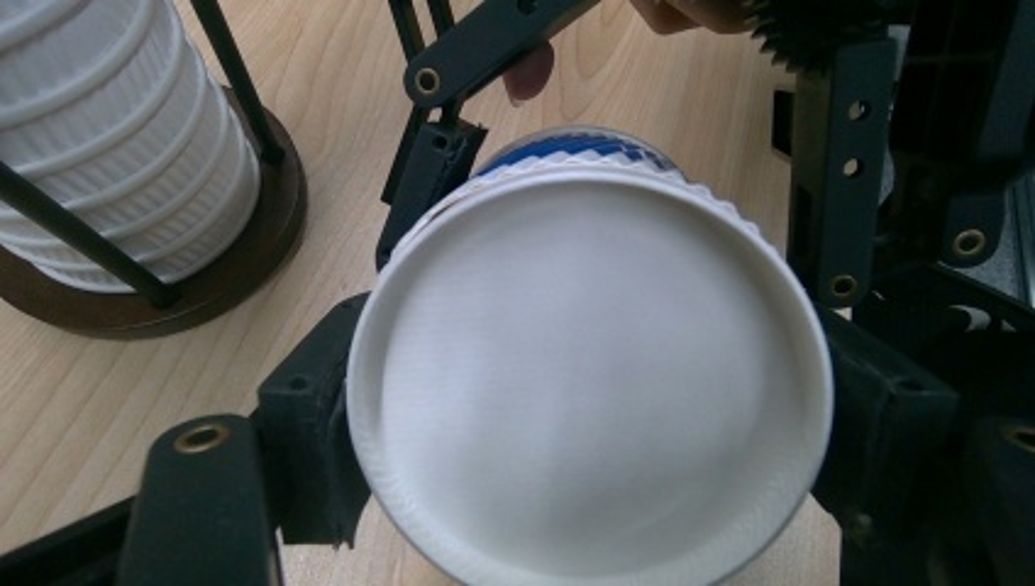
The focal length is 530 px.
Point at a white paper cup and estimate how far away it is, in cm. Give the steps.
Pixel: (591, 399)
Edges: (425, 551), (751, 224)
Size in the image = √((751 - 425)² + (551 - 224)²) = 462 px
Actual size ≈ 5.9 cm
Depth = focal length · actual size / size in the image = 530 · 5.9 / 462 = 6.8 cm
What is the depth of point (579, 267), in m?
0.065
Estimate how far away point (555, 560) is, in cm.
7.2
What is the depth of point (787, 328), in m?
0.066
